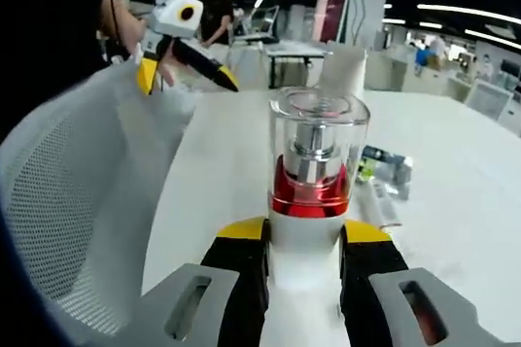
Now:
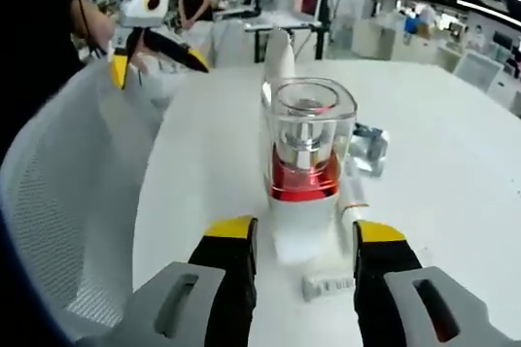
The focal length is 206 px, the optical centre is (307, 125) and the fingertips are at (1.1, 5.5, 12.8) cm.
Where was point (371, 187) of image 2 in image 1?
[400, 208]
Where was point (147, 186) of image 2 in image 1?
[165, 198]
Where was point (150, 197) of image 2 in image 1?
[168, 211]
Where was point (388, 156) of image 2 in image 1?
[411, 180]
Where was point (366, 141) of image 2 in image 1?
[391, 167]
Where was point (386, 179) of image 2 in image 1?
[412, 202]
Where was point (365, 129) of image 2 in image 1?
[388, 155]
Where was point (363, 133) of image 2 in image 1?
[386, 159]
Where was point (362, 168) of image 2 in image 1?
[388, 191]
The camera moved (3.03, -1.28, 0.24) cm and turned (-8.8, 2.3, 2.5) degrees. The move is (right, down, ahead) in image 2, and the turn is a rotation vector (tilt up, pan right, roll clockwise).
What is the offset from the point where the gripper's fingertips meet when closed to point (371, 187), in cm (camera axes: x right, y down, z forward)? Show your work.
Match in image 1: (400, 208)
Lens distortion: too large to triangulate
Depth ≈ 25.6 cm
Right of the camera ≈ 8.6 cm
Down from the camera ≈ 8.1 cm
Offset = (right, down, depth) − fingertips = (8.6, 8.1, 25.6) − (1.1, 5.5, 12.8) = (7.5, 2.6, 12.8) cm
Is that point where the fingertips would close? no
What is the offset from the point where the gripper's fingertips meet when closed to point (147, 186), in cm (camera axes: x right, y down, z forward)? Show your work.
Match in image 1: (165, 198)
Lens distortion: too large to triangulate
Depth ≈ 21.2 cm
Right of the camera ≈ -22.1 cm
Down from the camera ≈ 8.3 cm
Offset = (right, down, depth) − fingertips = (-22.1, 8.3, 21.2) − (1.1, 5.5, 12.8) = (-23.2, 2.8, 8.4) cm
Is that point where the fingertips would close? no
